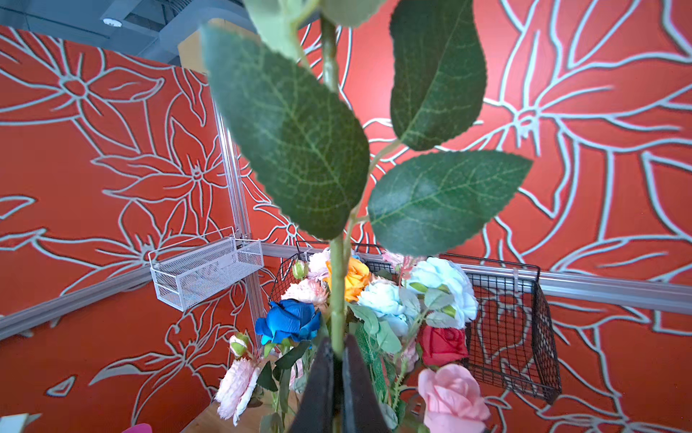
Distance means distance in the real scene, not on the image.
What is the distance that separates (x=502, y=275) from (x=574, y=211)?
0.486ft

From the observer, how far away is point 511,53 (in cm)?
39.7

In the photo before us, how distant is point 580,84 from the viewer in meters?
0.364

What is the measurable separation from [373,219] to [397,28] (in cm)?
5.9

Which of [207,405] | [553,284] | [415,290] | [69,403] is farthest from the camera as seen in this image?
[207,405]

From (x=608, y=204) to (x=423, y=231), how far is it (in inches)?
19.39

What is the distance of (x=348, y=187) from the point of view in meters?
0.074

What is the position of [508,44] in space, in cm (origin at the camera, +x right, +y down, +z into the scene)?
(28.0, -25.3, 39.6)

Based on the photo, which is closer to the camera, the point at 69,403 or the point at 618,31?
the point at 618,31

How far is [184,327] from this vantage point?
722 mm

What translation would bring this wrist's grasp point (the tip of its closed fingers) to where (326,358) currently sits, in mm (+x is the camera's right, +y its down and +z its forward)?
(-3, -5, -15)

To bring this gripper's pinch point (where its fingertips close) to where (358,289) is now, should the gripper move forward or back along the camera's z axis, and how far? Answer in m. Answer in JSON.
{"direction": "forward", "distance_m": 0.234}

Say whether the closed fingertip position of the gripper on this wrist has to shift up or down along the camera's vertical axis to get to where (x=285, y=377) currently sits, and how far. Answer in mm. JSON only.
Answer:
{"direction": "down", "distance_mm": 132}

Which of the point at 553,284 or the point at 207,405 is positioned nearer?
the point at 553,284

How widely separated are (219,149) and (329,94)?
865 mm

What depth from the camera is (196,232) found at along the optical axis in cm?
74.8

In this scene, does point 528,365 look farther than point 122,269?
No

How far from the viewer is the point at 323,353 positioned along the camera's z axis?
8.2cm

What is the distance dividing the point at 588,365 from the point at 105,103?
3.700 feet

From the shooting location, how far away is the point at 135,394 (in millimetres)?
622

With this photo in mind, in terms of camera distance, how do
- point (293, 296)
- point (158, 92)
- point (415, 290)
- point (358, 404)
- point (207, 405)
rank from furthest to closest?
point (207, 405) → point (158, 92) → point (293, 296) → point (415, 290) → point (358, 404)

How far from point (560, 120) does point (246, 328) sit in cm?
102.6

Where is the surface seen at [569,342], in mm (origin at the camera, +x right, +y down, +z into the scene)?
(424, 229, 441)

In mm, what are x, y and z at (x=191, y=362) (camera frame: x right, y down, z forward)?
(-446, 439, 739)

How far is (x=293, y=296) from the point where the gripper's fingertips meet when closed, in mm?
254

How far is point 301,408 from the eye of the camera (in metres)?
0.062

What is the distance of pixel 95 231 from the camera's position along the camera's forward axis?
0.560m
